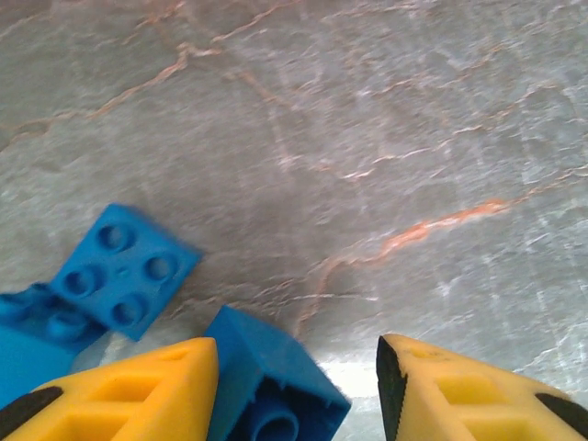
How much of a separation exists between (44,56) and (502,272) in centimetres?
18.8

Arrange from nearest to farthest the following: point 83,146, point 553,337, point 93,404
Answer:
point 93,404
point 83,146
point 553,337

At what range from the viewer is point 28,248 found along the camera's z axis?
124mm

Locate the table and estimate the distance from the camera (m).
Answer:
(367, 138), 0.137 m

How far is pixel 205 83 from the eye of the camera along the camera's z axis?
0.428ft

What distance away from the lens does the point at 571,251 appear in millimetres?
147

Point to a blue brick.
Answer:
(263,376)

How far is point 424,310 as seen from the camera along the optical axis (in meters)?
0.14

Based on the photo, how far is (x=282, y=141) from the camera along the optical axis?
0.13 metres

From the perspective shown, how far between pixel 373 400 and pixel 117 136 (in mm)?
136

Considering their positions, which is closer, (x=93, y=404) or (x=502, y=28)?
(x=93, y=404)

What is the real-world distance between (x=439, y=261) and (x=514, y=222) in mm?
35

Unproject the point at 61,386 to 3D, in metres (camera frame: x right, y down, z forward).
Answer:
(-0.043, 0.031, 0.068)

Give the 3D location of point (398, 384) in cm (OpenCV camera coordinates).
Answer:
(2.3, 3.4, 7.5)

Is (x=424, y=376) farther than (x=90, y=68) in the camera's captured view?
No

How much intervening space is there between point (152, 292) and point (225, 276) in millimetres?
29

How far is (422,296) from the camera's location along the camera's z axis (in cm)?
14.0

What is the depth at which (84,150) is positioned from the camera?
0.13m

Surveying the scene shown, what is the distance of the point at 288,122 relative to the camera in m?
0.13
